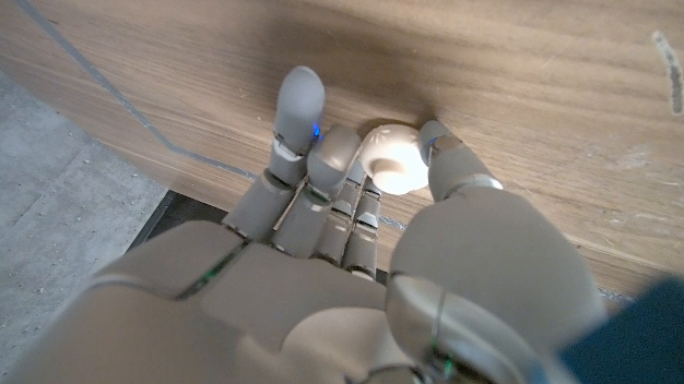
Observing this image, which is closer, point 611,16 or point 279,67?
point 611,16

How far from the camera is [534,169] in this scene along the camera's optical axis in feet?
0.373

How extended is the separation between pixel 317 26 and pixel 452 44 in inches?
2.01

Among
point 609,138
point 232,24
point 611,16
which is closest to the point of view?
point 611,16

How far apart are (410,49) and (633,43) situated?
61 mm

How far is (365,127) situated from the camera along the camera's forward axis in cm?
12.8

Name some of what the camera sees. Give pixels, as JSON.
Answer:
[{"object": "small cream ring", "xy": [388, 159]}]

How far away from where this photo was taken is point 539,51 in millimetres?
77

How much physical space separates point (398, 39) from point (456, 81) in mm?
27

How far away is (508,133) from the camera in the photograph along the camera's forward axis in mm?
104

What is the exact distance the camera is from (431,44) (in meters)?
0.087

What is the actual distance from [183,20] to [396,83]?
0.105m

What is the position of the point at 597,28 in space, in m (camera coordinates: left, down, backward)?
(-0.071, -0.042, -0.069)

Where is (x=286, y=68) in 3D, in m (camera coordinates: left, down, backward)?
(0.026, -0.055, -0.119)

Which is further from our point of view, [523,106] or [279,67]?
[279,67]

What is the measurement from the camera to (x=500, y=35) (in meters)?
0.077

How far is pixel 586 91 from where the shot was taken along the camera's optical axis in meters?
0.081

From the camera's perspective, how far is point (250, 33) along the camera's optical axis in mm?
112
